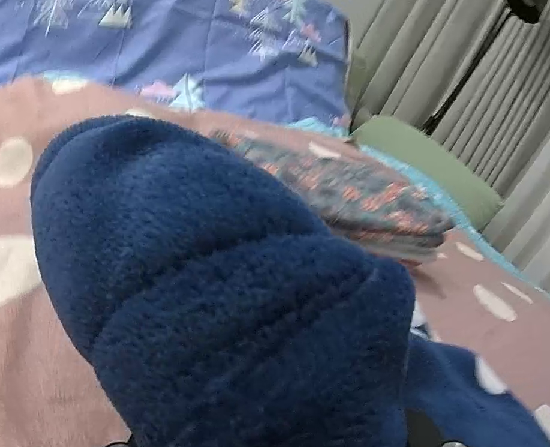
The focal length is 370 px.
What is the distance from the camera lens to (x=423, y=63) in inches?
51.25

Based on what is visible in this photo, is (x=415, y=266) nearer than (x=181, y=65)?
Yes

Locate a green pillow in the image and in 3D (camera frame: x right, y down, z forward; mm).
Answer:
(425, 162), at (466, -204, 1086)

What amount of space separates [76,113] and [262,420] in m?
0.558

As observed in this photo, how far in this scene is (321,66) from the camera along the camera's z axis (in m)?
1.156

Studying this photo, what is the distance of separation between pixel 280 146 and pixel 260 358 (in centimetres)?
39.3

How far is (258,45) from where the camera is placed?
1024mm

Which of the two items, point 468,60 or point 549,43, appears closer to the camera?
point 549,43

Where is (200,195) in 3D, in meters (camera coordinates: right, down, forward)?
(-0.014, -0.006, 0.069)

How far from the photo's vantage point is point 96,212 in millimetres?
68

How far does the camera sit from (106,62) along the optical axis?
0.775m

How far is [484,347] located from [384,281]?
1.110 feet

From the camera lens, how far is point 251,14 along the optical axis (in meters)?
0.992

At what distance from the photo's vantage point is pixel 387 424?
0.061 meters

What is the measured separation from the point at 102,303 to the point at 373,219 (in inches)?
12.05

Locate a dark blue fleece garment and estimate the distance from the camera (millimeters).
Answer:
(233, 288), 61 millimeters

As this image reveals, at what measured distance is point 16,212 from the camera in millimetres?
257

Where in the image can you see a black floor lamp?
(527, 0)

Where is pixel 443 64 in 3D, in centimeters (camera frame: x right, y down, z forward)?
(63.9, -65.1, 124.9)

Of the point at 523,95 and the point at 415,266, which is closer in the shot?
the point at 415,266
